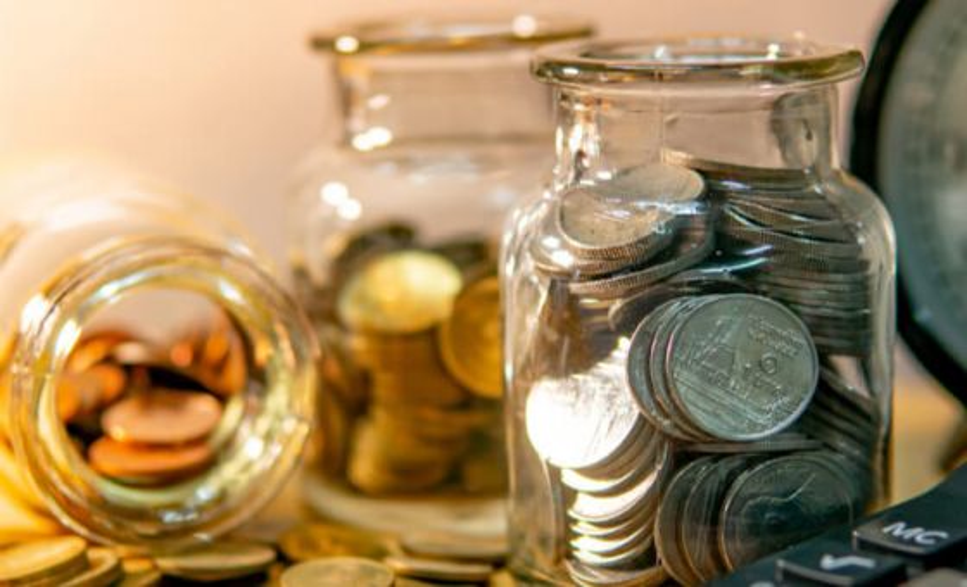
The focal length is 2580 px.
Relative to the camera, the copper coin at [147, 460] sits at a depth of 0.38m.
Relative to the camera, the gold coin at [399, 292] sits at a depth of 0.39m.
Relative to the camera, the point at [342, 40] sits at a depth of 0.39m.
Relative to the camera, the pile of coin at [410, 366] sits at a depth of 0.39m.
Relative to the camera, the silver coin at [741, 366] sits at a depth of 0.33m.
